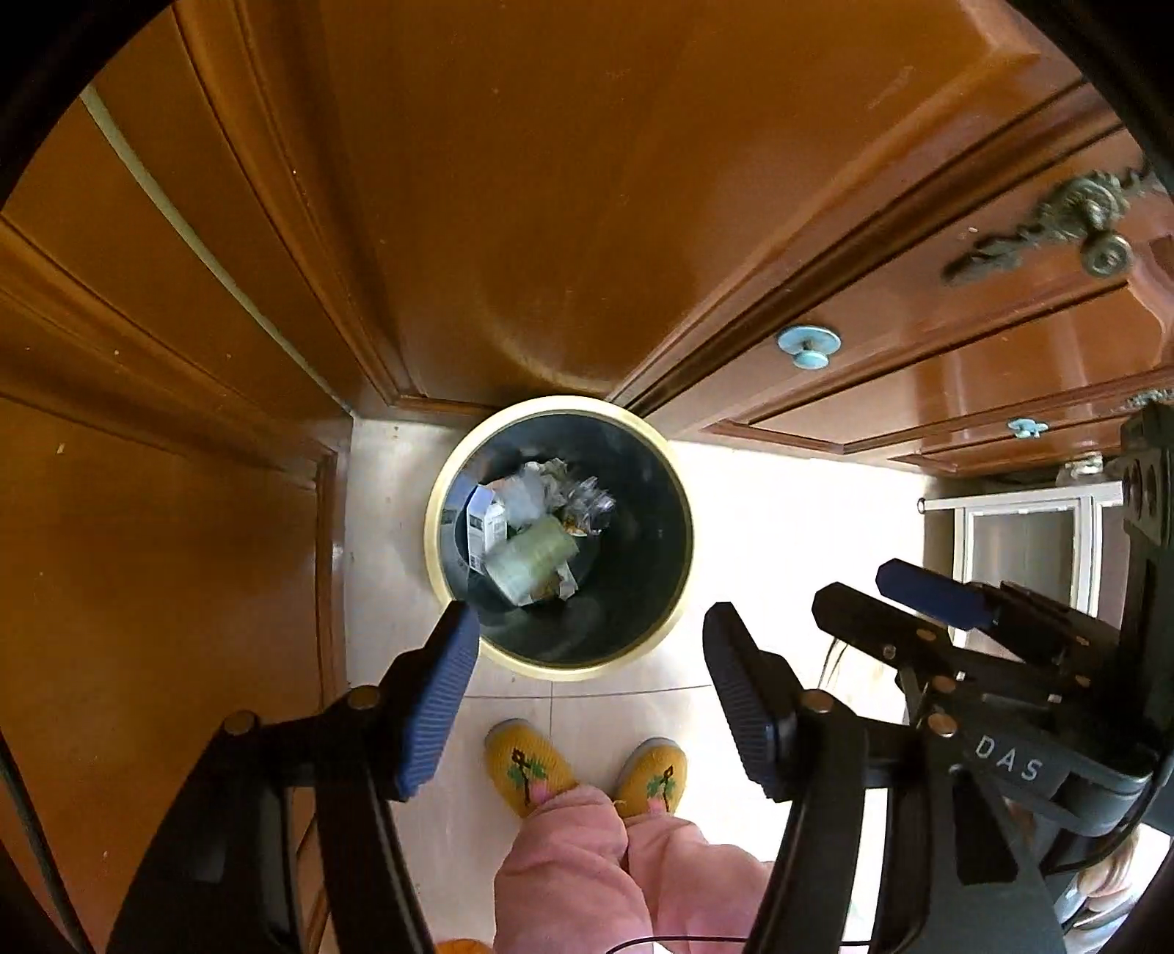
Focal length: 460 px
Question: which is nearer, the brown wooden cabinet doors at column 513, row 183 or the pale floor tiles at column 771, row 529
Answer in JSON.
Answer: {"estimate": "brown wooden cabinet doors"}

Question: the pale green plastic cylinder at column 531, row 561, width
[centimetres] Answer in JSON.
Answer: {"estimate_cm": 6.3}

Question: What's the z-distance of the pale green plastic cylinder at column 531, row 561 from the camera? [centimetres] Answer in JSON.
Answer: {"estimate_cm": 51.6}

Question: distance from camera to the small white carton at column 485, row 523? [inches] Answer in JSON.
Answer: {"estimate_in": 20.5}

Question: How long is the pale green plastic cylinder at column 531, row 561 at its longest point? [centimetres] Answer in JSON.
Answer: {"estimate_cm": 10.3}

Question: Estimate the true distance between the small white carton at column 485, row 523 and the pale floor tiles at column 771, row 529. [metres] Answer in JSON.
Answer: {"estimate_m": 0.439}

